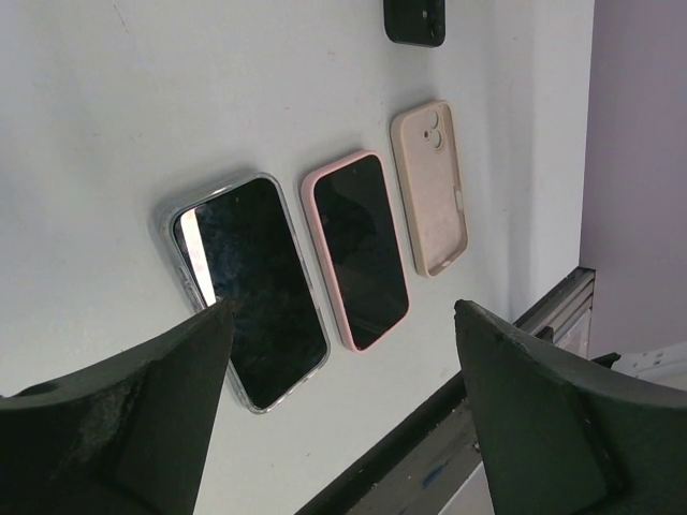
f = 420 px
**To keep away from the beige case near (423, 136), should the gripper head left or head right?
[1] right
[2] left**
[2] left

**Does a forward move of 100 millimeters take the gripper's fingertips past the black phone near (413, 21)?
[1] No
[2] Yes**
[1] No

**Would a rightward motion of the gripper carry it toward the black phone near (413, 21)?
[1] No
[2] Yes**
[2] Yes

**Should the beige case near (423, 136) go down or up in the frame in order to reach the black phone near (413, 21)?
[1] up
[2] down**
[1] up

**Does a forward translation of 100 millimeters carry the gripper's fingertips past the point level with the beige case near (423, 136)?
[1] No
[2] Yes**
[1] No

